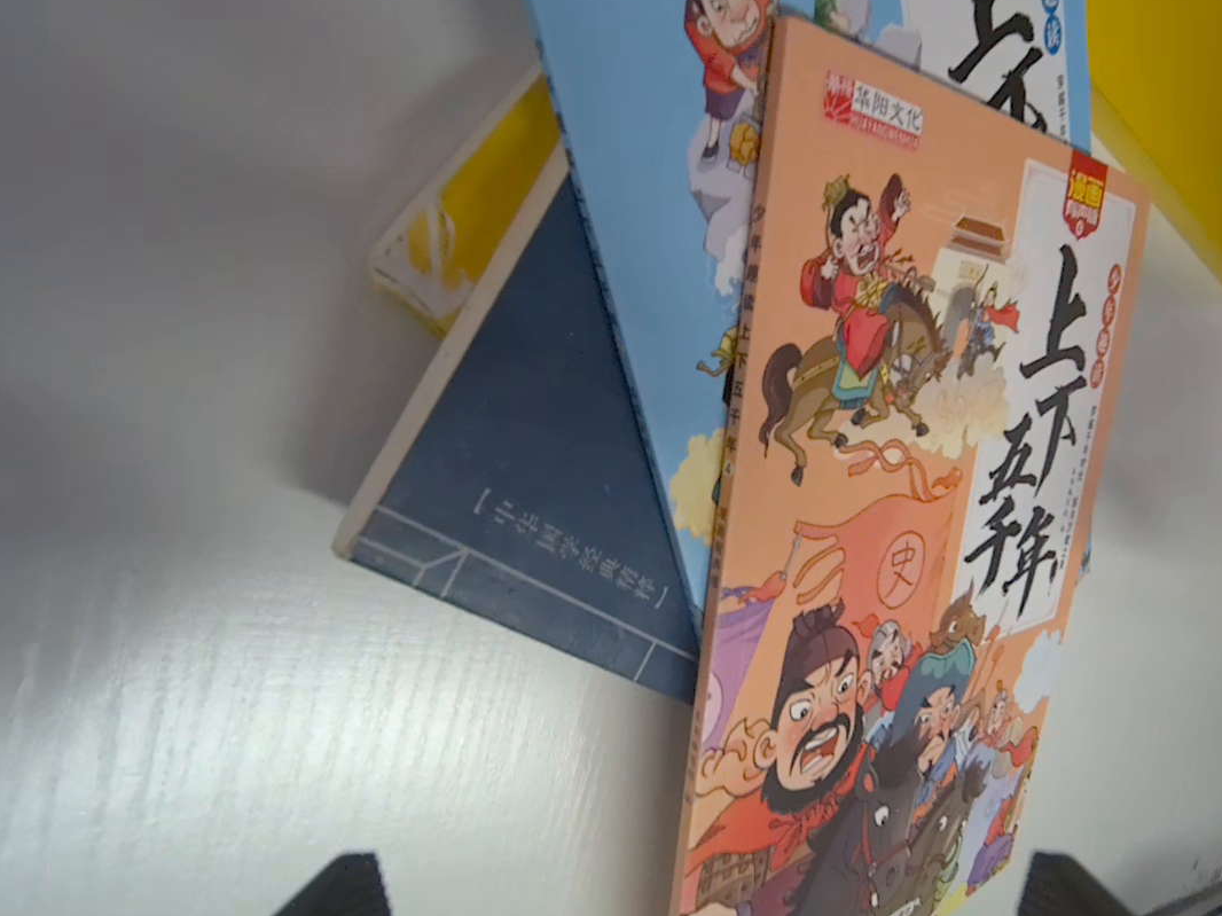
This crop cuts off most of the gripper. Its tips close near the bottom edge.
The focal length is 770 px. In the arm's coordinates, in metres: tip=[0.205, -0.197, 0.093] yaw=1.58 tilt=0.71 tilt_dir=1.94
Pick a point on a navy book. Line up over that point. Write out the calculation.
Navy book: at (533, 501)
Spot straight below the gripper: (441, 642)
Error right in the image ≈ 0.011 m
Error up in the image ≈ 0.031 m
Image right, in the arm's axes = (cos(yaw), sin(yaw)) = (cos(1.58), sin(1.58)) = (-0.009, 1.000)
Image up, in the arm's axes = (-sin(yaw), cos(yaw)) = (-1.000, -0.009)
Move = error right * image right + error up * image up = 0.011 * (-0.009, 1.000) + 0.031 * (-1.000, -0.009) = (-0.031, 0.011) m
New position = tip + move = (0.205, -0.197) + (-0.031, 0.011) = (0.174, -0.186) m
Distance to move = sqrt((-0.031)^2 + 0.011^2) = 0.033 m
Already lined up (within 0.02 m)? 0.033 >= 0.02, so no
